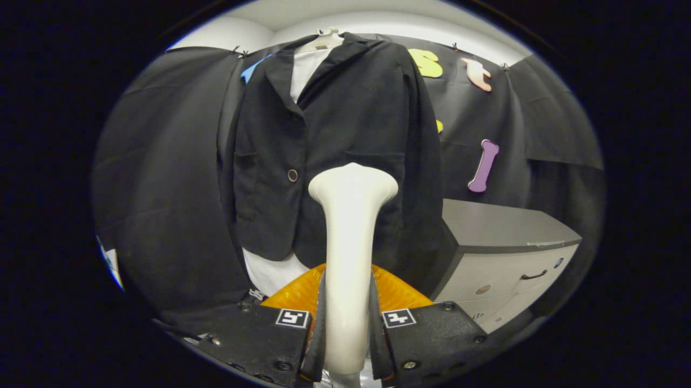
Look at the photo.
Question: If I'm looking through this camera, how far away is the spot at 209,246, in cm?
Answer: ~73.3cm

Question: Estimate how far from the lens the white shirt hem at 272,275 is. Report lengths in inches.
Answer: ~12.4in

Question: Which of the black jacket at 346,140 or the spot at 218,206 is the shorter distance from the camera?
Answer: The black jacket at 346,140

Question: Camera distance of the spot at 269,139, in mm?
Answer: ~298mm

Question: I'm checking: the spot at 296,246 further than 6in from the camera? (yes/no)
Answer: Yes

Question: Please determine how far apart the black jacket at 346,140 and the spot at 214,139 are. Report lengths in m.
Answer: ~0.918m

